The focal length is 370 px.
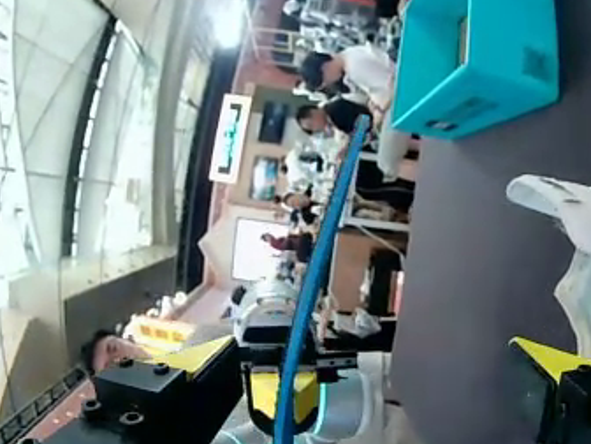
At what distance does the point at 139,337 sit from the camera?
5.124 meters

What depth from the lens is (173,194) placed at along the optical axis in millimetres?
6996

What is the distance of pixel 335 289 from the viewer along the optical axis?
2798mm

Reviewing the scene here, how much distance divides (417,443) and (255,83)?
642.6 centimetres

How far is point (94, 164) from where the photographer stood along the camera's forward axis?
5.413 meters

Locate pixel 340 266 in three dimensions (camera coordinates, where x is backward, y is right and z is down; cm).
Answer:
(-278.0, 33.5, 34.0)

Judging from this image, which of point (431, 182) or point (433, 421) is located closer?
point (433, 421)

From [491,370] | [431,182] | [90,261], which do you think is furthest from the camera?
[90,261]

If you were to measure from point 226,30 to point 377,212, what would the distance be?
510.3cm

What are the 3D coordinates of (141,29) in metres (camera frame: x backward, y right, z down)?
(-5.323, -2.782, -3.154)

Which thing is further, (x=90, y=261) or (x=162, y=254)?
(x=162, y=254)

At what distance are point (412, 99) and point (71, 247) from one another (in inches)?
232.43

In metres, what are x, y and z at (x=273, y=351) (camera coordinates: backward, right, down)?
(-0.304, -0.022, 0.110)

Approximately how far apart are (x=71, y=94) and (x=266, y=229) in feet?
13.622

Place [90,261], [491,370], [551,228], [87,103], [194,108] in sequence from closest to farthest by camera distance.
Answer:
[551,228], [491,370], [87,103], [90,261], [194,108]

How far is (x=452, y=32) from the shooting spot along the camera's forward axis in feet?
2.338

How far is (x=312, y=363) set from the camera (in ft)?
0.958

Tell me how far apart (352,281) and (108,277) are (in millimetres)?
4884

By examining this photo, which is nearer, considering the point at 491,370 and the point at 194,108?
the point at 491,370

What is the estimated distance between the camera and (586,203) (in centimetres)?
16.3

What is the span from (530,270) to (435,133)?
370 millimetres

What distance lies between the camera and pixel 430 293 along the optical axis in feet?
2.478

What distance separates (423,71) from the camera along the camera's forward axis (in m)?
0.720
